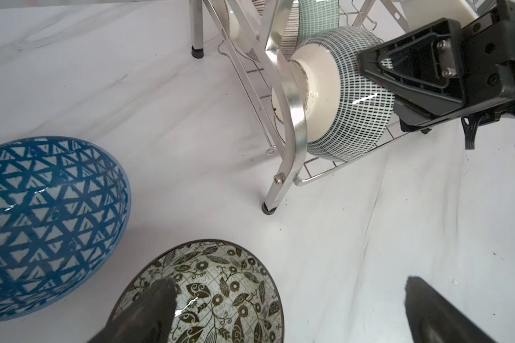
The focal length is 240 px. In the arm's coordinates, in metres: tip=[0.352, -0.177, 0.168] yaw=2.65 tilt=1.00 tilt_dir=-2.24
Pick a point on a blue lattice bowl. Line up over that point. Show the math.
Blue lattice bowl: at (43, 200)
Spot straight below the gripper: (248, 297)
Offset right in the image ~ -0.178 m
Offset up in the image ~ 0.070 m
Image right, in the arm's axes = (cos(yaw), sin(yaw)) = (cos(2.65), sin(2.65)) = (-0.882, 0.472)
Image up, in the arm's axes = (-sin(yaw), cos(yaw)) = (-0.472, -0.882)
Move = offset right * image right + offset up * image up = -0.178 * (-0.882, 0.472) + 0.070 * (-0.472, -0.882) = (0.124, -0.146) m
Goal = tip + move = (0.352, -0.177) + (0.124, -0.146) = (0.476, -0.323) m
Distance to move = sqrt(0.124**2 + (-0.146)**2) = 0.192 m
Already lined up (within 0.02 m)? 0.192 >= 0.02, so no
